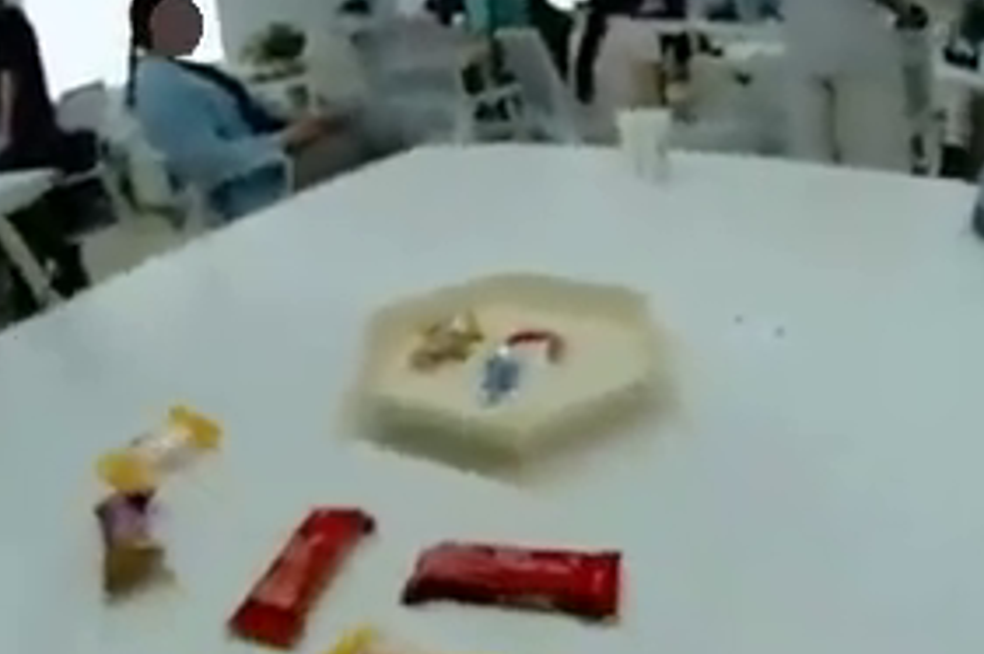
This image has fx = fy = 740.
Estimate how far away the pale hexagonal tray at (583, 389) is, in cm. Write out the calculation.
Real size ≈ 19.5 cm
Edge pixels: (358, 374), (667, 374)
Apparent size = 667 - 358 = 309 px
Distance from the camera = focal length × real size / apparent size = 740 × 19.5 / 309 = 46.7 cm
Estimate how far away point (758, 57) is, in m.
2.327
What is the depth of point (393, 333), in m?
0.532
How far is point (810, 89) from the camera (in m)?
1.951
